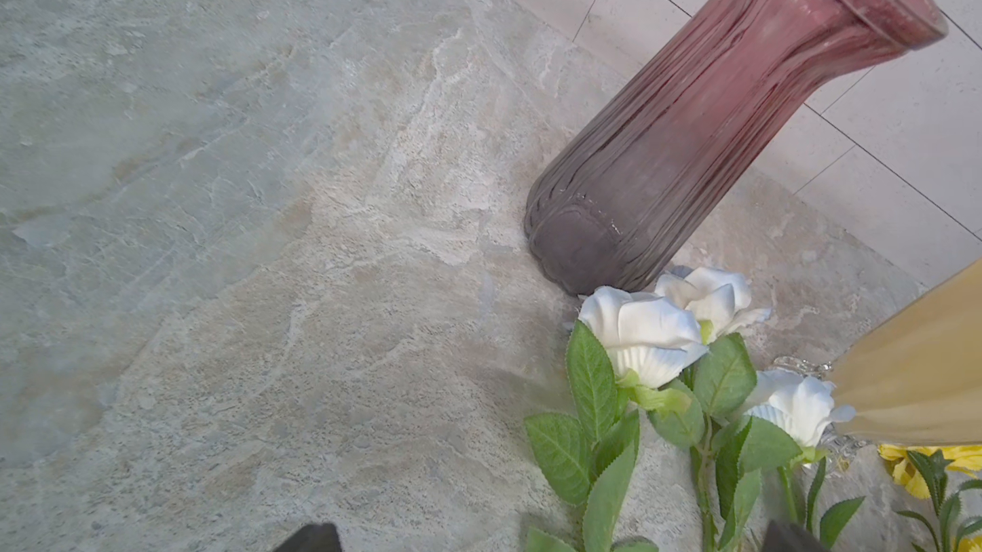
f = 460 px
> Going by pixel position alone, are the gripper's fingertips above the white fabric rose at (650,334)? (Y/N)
N.
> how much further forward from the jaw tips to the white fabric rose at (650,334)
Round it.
Roughly 15 cm.
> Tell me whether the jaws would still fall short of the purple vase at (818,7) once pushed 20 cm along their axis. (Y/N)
N
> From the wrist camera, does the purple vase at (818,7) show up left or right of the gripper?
For the purple vase at (818,7), it's right.
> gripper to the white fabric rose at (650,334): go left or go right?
Right.
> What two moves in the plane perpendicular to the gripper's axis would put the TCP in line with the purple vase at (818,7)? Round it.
It's 9 cm right and 9 cm up.
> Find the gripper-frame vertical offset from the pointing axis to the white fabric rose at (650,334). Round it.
Move 5 cm down.
